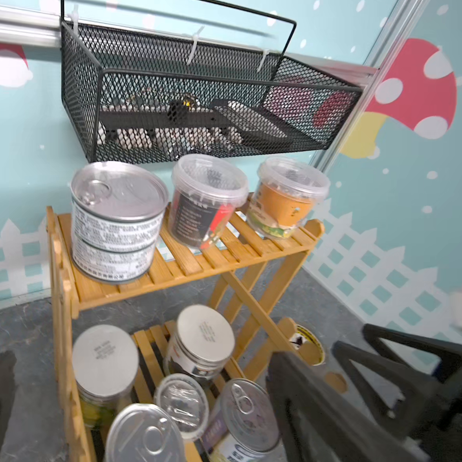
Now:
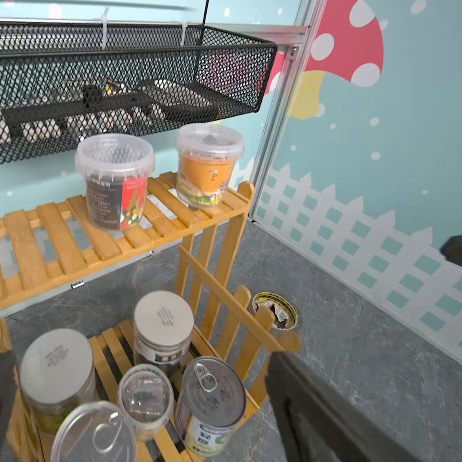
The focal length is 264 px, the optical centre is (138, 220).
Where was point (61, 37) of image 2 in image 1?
[153, 48]
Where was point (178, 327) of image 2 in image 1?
[219, 345]
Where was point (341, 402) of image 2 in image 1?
on the gripper
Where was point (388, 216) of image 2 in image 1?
[429, 272]
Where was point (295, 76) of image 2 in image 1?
[354, 114]
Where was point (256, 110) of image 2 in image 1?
[326, 148]
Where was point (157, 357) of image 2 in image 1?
[195, 370]
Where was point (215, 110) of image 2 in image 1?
[290, 144]
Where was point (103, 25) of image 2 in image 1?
[193, 42]
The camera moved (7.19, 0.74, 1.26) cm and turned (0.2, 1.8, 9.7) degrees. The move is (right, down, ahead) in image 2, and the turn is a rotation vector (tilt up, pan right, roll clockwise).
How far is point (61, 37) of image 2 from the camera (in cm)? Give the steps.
In image 1: (153, 48)
Lens distortion: small, but non-square pixels can throw off triangulation
Estimated depth ≈ 33.6 cm
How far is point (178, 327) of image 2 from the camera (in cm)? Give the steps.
In image 1: (219, 345)
Lens distortion: small, but non-square pixels can throw off triangulation
Estimated depth ≈ 35.4 cm
